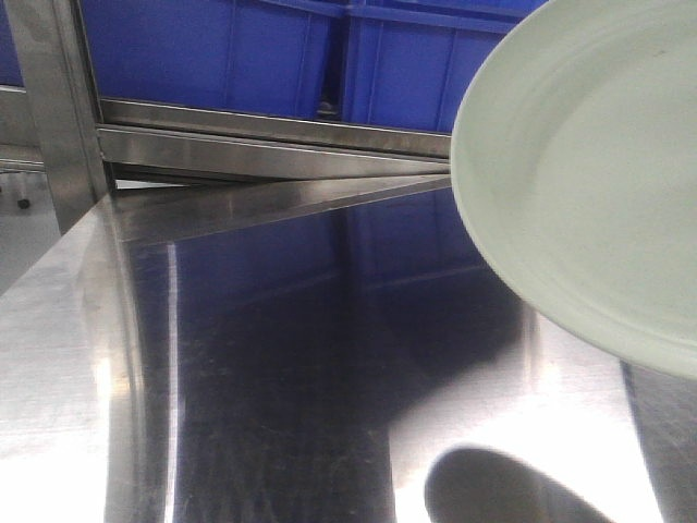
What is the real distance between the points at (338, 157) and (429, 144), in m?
0.13
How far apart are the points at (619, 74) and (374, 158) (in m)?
0.45
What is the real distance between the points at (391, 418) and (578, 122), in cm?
18.0
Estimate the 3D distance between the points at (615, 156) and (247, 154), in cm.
48.8
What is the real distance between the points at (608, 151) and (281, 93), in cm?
59.6
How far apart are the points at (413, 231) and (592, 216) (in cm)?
56.8
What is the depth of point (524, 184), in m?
0.27
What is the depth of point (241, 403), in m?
0.29
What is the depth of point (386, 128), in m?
0.73
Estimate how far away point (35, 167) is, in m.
0.71
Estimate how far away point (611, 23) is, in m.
0.29
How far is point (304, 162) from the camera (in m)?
0.68
